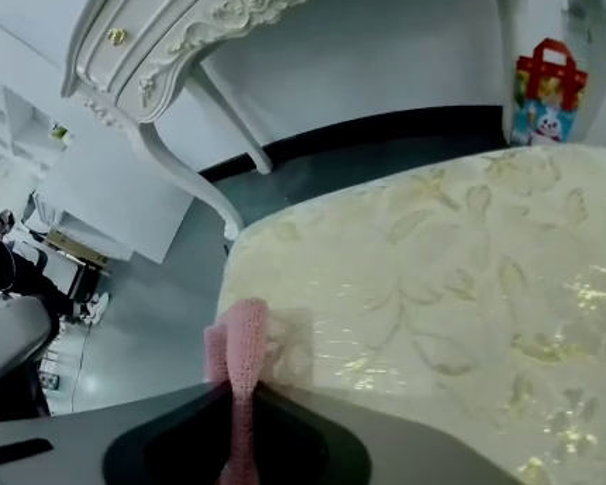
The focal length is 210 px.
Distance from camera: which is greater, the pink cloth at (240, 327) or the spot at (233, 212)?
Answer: The spot at (233, 212).
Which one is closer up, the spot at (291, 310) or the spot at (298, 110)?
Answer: The spot at (291, 310).
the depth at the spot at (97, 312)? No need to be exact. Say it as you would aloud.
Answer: One hundred seven centimetres.
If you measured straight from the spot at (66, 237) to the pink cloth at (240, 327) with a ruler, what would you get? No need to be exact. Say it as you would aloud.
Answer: Two hundred forty-two centimetres.
